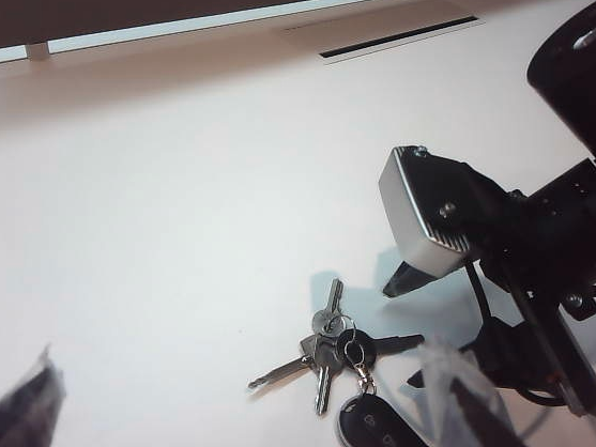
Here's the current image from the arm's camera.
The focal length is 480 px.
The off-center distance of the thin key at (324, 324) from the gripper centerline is three centimetres right.
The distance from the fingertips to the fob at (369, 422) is twenty-one centimetres.
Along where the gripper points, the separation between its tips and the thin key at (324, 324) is eighteen centimetres.
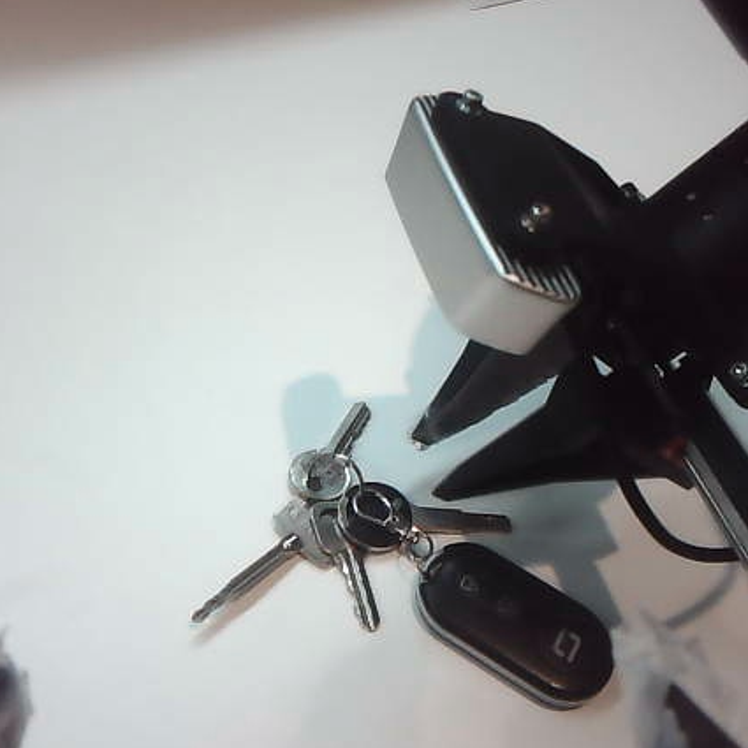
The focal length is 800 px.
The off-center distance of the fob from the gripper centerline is four centimetres right.
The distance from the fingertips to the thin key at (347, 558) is nineteen centimetres.
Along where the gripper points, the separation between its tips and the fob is thirteen centimetres.
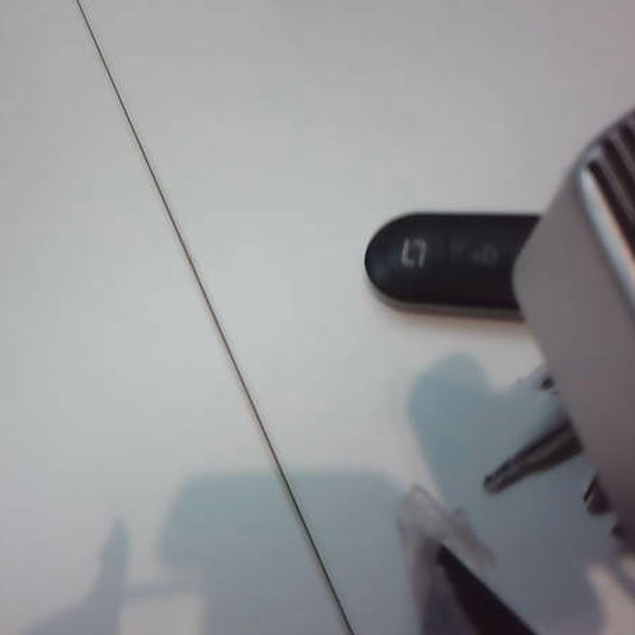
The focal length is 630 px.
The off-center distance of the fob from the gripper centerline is eight centimetres right.
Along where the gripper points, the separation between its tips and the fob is twelve centimetres.
